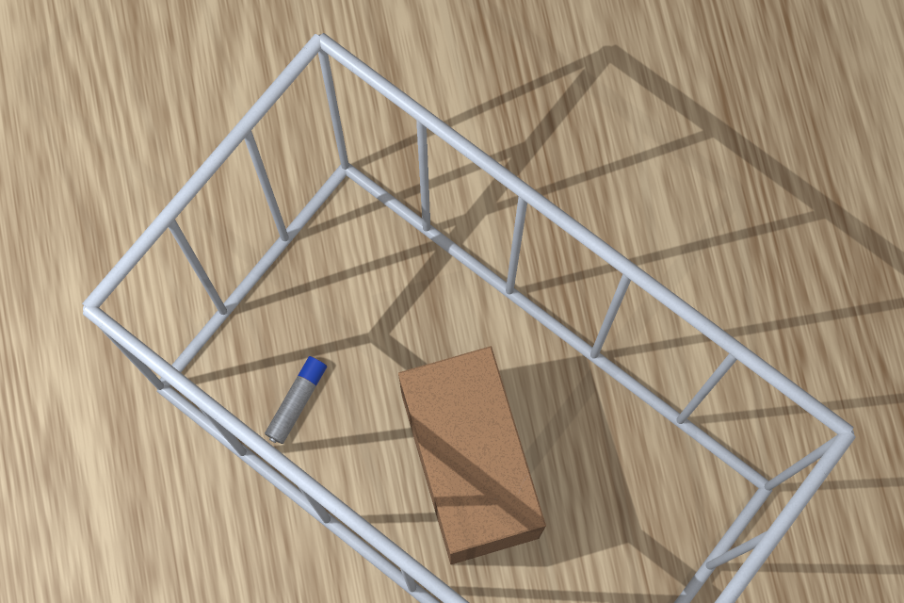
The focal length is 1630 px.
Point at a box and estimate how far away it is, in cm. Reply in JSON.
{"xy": [471, 455], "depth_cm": 73.2}
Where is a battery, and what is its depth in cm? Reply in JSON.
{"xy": [296, 399], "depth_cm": 79.1}
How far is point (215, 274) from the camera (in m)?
0.817
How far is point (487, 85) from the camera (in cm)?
84.1
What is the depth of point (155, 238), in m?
0.644
